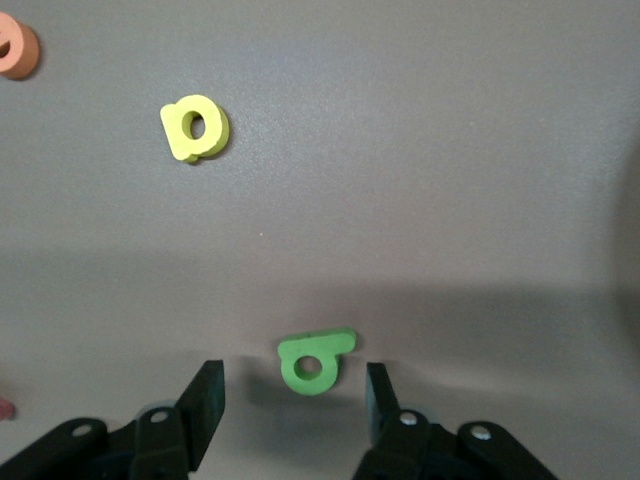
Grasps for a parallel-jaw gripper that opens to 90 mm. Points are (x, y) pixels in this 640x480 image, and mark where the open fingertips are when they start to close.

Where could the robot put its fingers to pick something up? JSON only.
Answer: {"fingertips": [[303, 315], [331, 400]]}

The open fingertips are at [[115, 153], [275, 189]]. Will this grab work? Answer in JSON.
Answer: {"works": false, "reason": "slips"}

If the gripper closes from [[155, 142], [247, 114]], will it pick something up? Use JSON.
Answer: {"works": true}

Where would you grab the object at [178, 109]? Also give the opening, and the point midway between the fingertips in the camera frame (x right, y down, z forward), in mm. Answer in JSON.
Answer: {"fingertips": [[151, 146], [252, 110]], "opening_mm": 48, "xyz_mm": [-52, -48, 166]}

